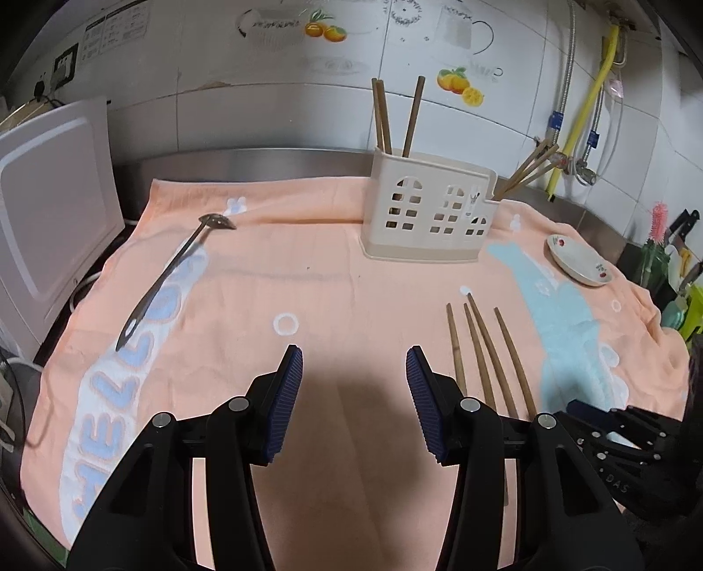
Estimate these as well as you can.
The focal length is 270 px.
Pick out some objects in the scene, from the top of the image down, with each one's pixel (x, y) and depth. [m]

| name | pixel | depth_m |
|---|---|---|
| white plastic utensil holder | [419, 207] | 0.324 |
| metal ladle | [213, 220] | 0.333 |
| wooden chopstick | [459, 372] | 0.235 |
| wooden chopstick | [502, 381] | 0.227 |
| wooden chopstick | [525, 387] | 0.222 |
| wooden chopstick | [489, 397] | 0.213 |

